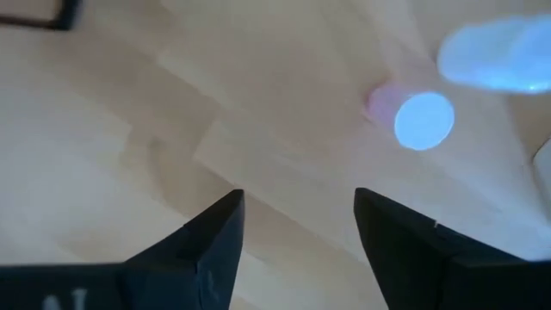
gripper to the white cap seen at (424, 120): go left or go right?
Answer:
right
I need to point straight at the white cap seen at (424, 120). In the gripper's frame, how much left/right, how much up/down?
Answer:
right 2.3 inches; up 1.0 inches
